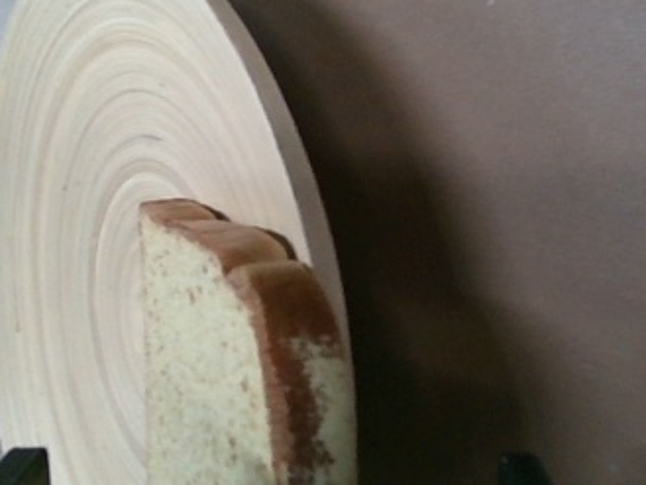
Using depth, how far is point (x=552, y=366) from point (x=436, y=476)? In centimeters, please.
=> That's roughly 5.4 cm.
the depth at point (x=448, y=434)? In centimeters, please.
=> The depth is 21.1 cm.
How far away does point (x=342, y=264) sit from the point where this was shot? In centimeters, please.
=> 23.9 cm, roughly.
Could you check if point (x=552, y=366) is closer to the camera than 10 cm? (yes/no)
=> no
Is point (x=434, y=97) out past 30 cm from the camera? (yes/no)
=> no
Point (x=299, y=326) and point (x=436, y=476): which is further from the camera?
=> The farther one is point (x=436, y=476).
Would point (x=187, y=340) be more than 30 cm from the camera in this shot? (yes/no)
=> no
